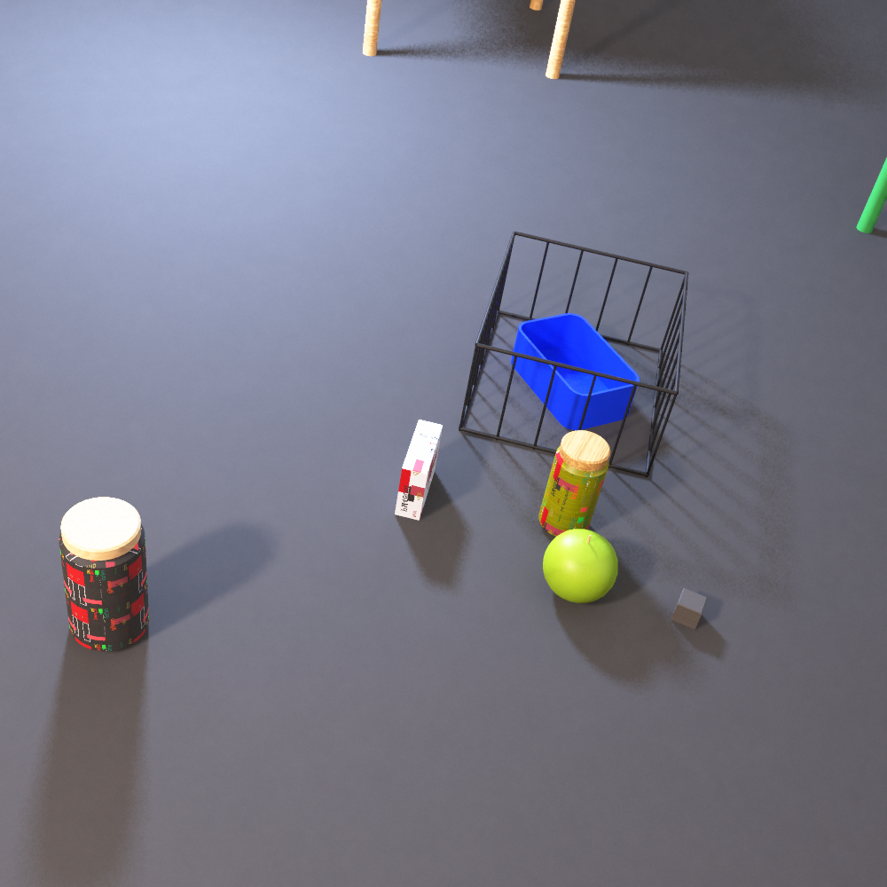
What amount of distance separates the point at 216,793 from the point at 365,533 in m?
0.36

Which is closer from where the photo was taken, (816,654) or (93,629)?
(93,629)

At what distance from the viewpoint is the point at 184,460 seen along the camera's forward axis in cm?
132.0

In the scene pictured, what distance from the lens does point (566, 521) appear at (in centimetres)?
128.5

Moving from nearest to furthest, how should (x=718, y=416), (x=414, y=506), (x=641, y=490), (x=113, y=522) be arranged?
(x=113, y=522) < (x=414, y=506) < (x=641, y=490) < (x=718, y=416)

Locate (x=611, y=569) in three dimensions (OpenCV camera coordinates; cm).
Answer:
(18.0, 13.6, 120.2)

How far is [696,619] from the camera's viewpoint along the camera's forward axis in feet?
4.01

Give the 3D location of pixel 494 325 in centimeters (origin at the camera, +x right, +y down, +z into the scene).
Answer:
(7.3, -17.0, 160.9)

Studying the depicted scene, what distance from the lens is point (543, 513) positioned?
1304 mm

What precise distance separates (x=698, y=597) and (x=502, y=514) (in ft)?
0.81

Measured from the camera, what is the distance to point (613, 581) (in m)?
1.21

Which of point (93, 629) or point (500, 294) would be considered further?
point (500, 294)

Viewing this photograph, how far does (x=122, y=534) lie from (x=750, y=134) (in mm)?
1674

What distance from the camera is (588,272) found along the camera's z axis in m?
1.76

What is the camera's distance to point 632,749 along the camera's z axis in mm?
1104

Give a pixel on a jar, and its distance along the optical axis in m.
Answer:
(575,482), 1.245 m

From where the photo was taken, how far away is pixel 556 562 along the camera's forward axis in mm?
1201

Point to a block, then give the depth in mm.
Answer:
[689, 608], 1218 mm

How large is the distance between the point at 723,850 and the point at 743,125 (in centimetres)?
164.1
